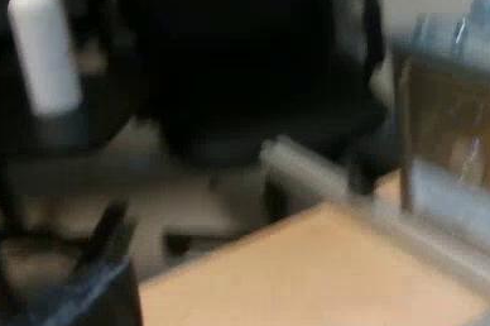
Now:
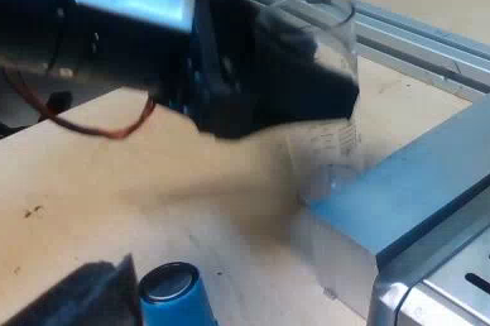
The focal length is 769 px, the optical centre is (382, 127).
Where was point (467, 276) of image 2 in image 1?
out of view
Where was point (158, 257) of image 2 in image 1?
out of view
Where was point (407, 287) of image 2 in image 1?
out of view
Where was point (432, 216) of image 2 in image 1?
out of view
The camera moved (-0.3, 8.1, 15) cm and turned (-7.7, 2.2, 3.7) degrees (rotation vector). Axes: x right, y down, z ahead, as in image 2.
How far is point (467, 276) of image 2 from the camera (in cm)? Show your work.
Same point in image 1: out of view, so can't triangulate
Depth by eye ≈ 31.7 cm
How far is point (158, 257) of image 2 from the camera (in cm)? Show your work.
Same point in image 1: out of view, so can't triangulate
Depth by eye ≈ 42.7 cm
